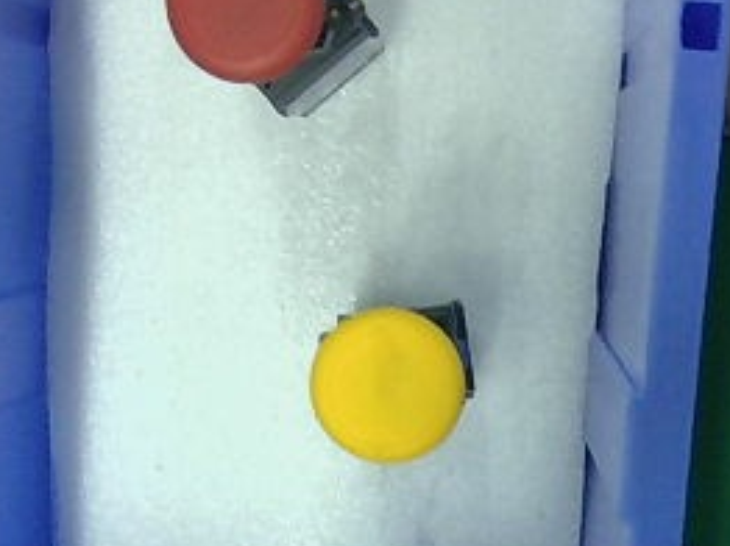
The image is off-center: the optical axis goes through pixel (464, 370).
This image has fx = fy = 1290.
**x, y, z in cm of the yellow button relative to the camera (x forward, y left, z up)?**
(31.8, 1.7, -0.5)

